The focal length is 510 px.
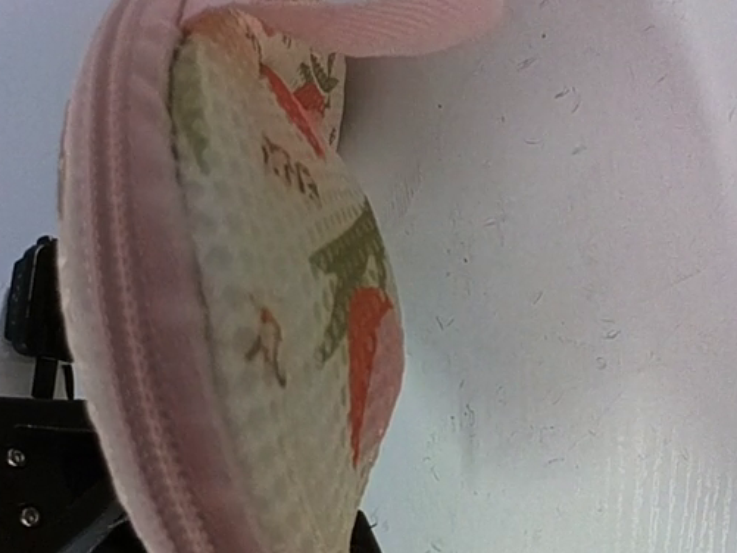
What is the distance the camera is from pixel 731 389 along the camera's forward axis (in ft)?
0.336

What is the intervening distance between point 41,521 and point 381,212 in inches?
7.39

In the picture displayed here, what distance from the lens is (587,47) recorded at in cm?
12.9

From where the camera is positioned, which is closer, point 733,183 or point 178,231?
point 178,231

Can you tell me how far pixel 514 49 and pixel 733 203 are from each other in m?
0.088

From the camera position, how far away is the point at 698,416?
111 millimetres

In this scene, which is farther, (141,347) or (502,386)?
(502,386)

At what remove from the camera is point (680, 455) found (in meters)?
0.114

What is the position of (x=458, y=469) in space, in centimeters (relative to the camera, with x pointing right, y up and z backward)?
(3.8, -8.0, -19.7)

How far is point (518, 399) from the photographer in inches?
6.60

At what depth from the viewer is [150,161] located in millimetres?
58

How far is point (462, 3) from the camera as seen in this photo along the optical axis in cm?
16.4

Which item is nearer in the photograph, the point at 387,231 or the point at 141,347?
the point at 141,347

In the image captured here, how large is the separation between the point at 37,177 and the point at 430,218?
628 millimetres

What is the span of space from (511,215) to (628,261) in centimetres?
4.7

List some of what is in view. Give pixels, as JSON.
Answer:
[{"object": "pink loop strap", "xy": [405, 12]}]

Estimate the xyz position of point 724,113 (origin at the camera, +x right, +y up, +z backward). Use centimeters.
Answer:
(8.8, 3.9, -9.8)

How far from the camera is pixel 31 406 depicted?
14.1cm
